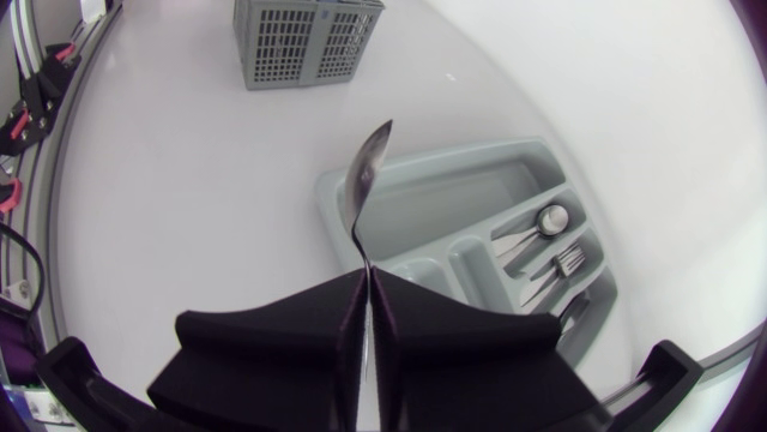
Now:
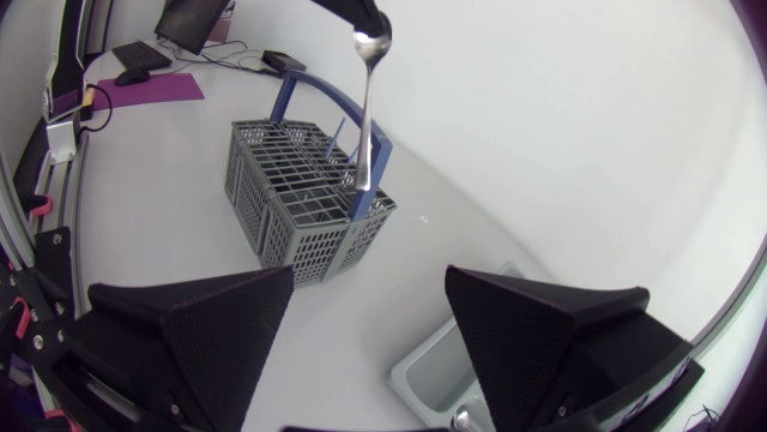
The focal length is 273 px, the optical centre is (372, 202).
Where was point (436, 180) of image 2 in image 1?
[483, 59]
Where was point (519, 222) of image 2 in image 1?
[569, 124]
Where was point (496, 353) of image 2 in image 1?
on the gripper
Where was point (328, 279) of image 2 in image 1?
[307, 85]
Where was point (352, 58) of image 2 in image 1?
out of view
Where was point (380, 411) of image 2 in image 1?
[301, 233]
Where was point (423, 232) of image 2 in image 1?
[446, 86]
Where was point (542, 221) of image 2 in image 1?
[594, 129]
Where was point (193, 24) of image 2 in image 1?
out of view
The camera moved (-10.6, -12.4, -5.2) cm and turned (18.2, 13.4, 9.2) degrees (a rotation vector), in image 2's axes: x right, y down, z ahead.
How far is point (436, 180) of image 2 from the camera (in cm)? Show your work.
Match in image 1: (483, 59)
Lens distortion: too large to triangulate
Estimated depth ≈ 79.4 cm
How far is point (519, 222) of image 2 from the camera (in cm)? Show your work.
Match in image 1: (569, 124)
Lens distortion: too large to triangulate
Estimated depth ≈ 70.6 cm
